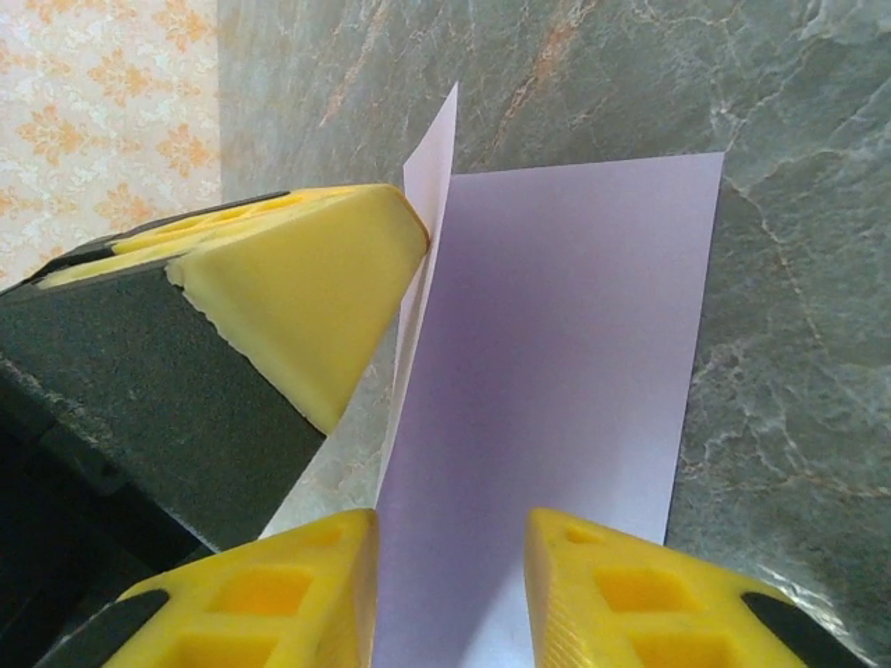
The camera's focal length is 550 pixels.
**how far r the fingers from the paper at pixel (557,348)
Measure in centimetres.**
~5.6 cm

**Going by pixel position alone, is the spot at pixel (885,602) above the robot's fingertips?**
no

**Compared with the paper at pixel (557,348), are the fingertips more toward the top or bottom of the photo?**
bottom

